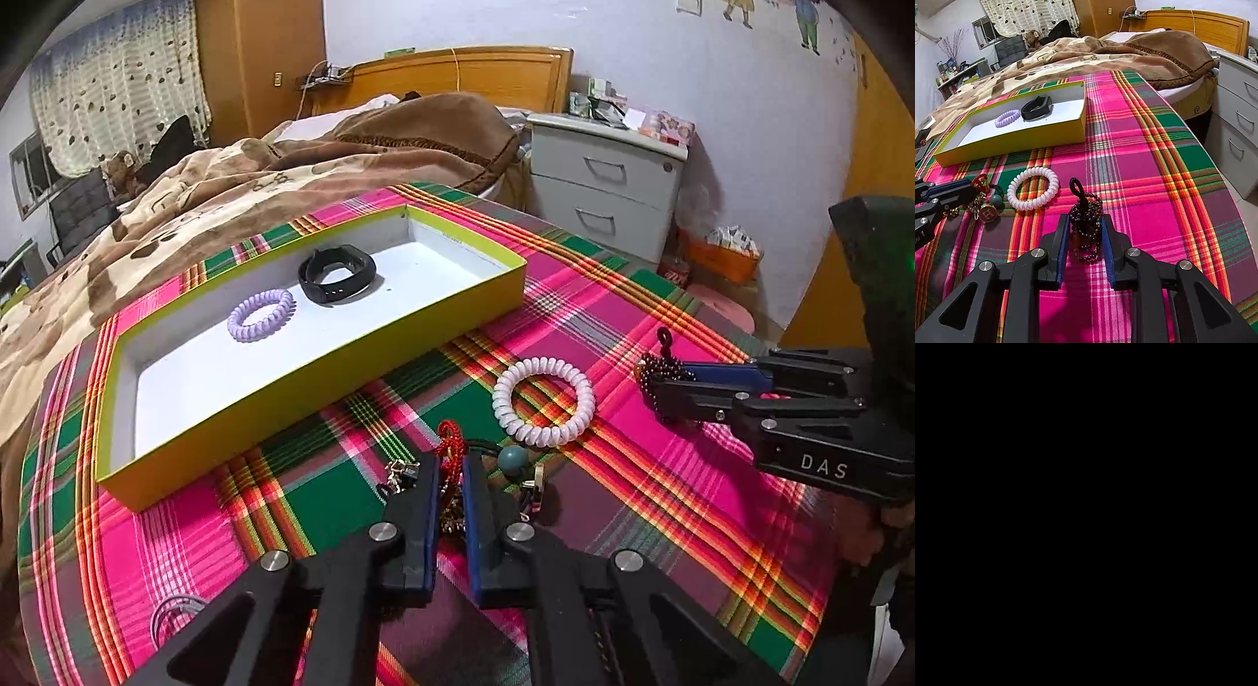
Prompt: Give the depth of the yellow-rimmed white box at column 1017, row 139 relative to the camera. Answer in cm.
Response: I'd say 20.4 cm.

Prompt: Work out how far the spot at column 960, row 214 is from the camera's viewpoint. Answer in cm.
Response: I'd say 16.3 cm.

Prompt: Find the depth of the spot at column 1095, row 47. Answer in cm.
Response: Around 106.1 cm.

Prompt: Which one's further back, the spot at column 1078, row 205 or the plaid-covered table at column 1141, row 156?
Response: That would be the plaid-covered table at column 1141, row 156.

